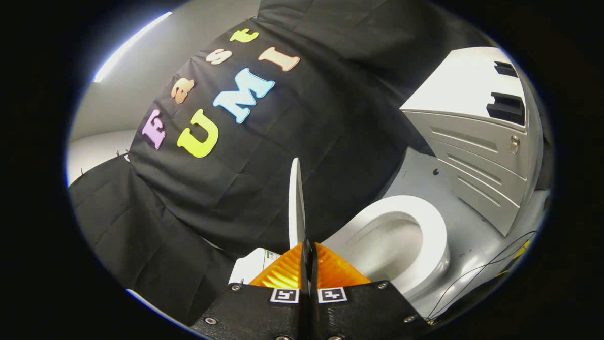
Question: For this image, determine the depth of the spot at <416, 182>.
Answer: Close to 887 mm.

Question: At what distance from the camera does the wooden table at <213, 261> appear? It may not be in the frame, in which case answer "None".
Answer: None

Question: How far away does the spot at <339, 61> sit from the point where this was shot?
Answer: Close to 853 mm.

Question: Find the black cloth wall and give the pixel. It may not be in the frame, in which case answer "None".
Answer: <297, 137>

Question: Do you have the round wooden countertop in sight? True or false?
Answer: False.

